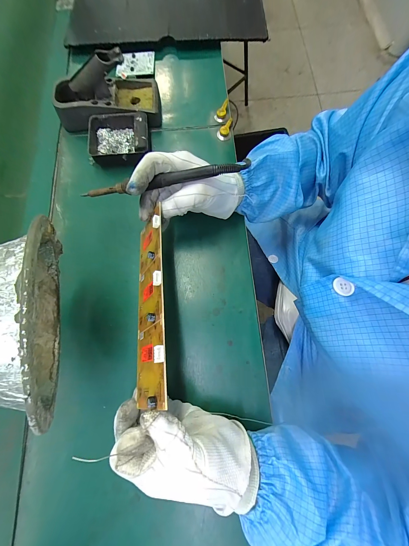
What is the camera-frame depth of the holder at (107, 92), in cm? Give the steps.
Edges: (53, 97), (160, 97)
Physical size parallel to the image plane ≈ 17.5 cm
Apparent size = 160 - 53 = 107 px
Focal length ≈ 220 px
Distance from the camera = focal length × physical size / apparent size = 220 × 17.5 / 107 = 36.0 cm
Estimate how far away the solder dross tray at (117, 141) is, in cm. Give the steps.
Edges: (87, 139), (150, 139)
Physical size parallel to the image plane ≈ 10.2 cm
Apparent size = 150 - 87 = 63 px
Distance from the camera = focal length × physical size / apparent size = 220 × 10.2 / 63 = 35.6 cm
